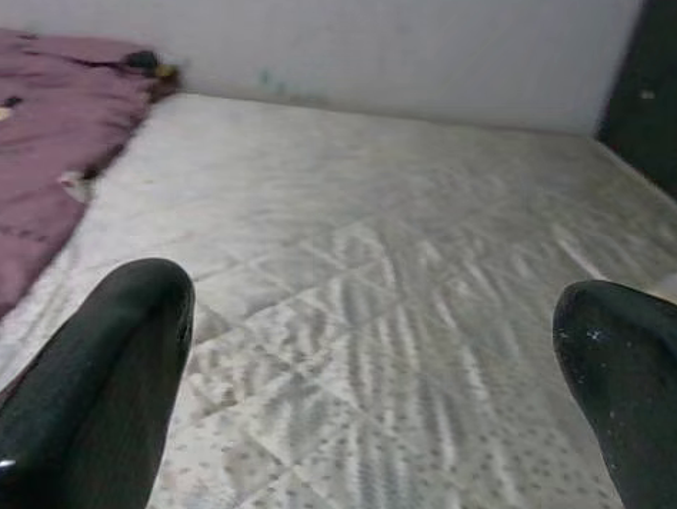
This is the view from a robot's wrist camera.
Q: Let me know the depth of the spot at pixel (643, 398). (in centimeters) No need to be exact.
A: 8 centimeters
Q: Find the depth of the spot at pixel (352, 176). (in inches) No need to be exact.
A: 42 inches
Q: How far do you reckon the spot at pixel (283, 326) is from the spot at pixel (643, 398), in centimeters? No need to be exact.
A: 60 centimeters
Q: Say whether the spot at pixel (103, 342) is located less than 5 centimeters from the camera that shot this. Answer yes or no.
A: No
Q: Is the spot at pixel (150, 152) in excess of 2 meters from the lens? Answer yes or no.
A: No
